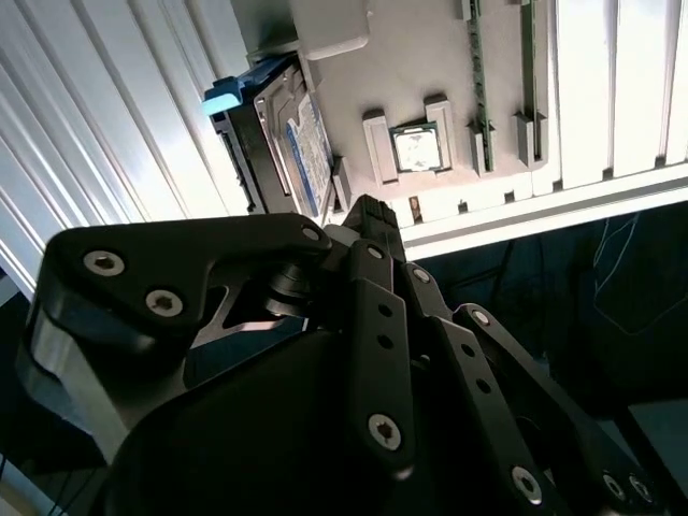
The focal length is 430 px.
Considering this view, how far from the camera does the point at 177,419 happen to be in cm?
6.2

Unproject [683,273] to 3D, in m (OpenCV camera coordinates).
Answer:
(1.123, 0.059, 1.385)

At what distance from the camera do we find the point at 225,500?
2.20 inches

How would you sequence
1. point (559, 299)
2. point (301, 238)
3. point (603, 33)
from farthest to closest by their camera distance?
point (559, 299) → point (603, 33) → point (301, 238)

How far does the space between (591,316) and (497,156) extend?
139.7 cm

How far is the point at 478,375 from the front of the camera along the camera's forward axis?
0.291 feet

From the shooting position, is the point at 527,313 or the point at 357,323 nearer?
the point at 357,323

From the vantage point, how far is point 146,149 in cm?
35.8

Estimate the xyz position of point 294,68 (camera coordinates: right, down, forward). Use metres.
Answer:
(-0.030, -0.116, 0.261)

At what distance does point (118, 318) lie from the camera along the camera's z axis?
0.224ft

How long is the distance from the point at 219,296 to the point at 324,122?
10.12 inches

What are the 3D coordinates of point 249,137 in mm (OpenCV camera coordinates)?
(-41, -53, 190)

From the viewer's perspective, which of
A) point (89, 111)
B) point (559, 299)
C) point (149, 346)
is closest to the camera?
point (149, 346)

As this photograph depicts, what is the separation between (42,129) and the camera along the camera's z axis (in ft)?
1.158

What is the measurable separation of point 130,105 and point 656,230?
150.0cm

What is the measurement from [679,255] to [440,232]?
1381 millimetres

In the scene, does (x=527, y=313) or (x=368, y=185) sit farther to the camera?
(x=527, y=313)

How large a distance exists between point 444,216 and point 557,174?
0.323 ft

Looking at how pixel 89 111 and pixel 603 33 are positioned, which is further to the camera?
pixel 89 111

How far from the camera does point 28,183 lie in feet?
1.249

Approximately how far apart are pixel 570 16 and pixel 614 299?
1420mm

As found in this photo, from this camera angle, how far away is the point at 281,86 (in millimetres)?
225

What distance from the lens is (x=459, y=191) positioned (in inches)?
14.41
